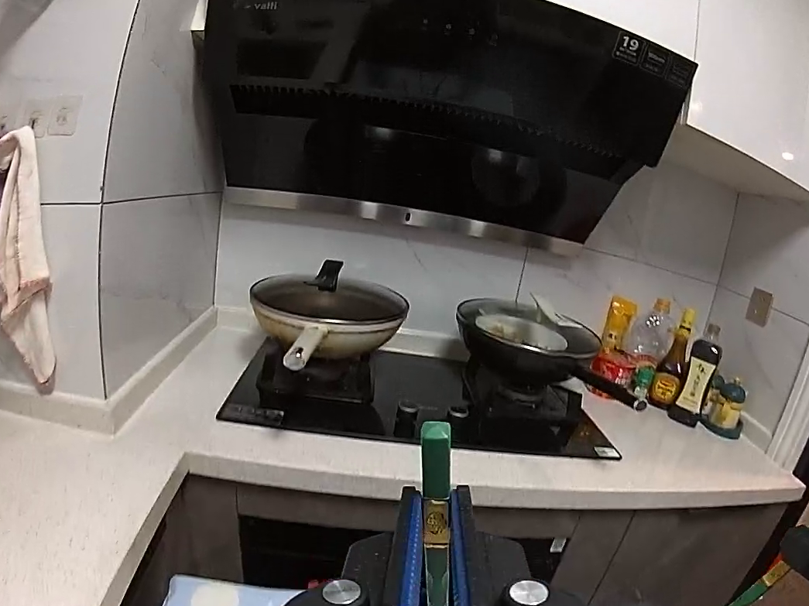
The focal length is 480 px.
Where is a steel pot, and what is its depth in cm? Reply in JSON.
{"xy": [324, 315], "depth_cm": 87.4}
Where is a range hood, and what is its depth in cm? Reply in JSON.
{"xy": [376, 91], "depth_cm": 72.5}
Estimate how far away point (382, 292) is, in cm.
97.2
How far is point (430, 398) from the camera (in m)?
0.987
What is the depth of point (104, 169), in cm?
49.1
